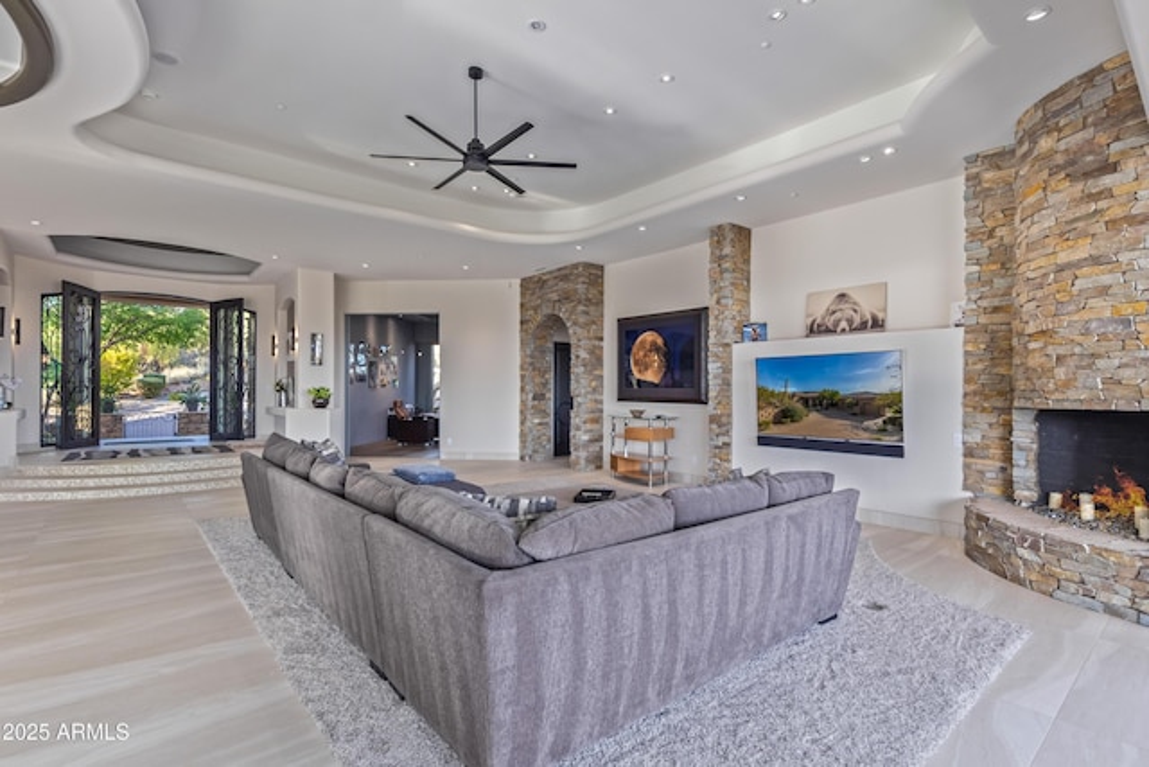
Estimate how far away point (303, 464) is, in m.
3.639
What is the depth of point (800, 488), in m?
3.029
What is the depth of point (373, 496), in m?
2.680
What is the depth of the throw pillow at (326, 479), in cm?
312.7
